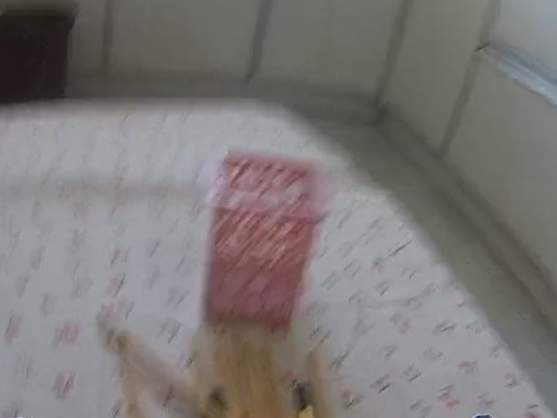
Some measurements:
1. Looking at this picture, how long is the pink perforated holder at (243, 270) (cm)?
12.5 centimeters
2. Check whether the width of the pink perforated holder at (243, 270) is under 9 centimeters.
Yes
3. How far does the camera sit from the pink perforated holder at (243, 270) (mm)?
358 millimeters
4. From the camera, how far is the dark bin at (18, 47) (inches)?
35.3 inches
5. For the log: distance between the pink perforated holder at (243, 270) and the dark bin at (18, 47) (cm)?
86.8 centimeters
